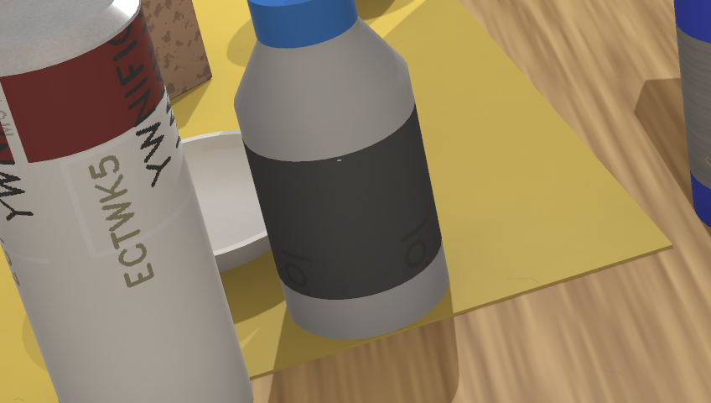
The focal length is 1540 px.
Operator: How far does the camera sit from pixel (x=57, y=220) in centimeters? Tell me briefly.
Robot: It's roughly 38.1cm from the lens.
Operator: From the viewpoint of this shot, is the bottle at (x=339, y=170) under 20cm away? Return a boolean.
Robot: false
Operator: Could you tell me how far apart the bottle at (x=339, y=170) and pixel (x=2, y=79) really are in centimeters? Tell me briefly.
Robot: approx 11.1cm
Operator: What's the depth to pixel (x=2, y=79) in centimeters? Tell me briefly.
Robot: 36.1cm or so.
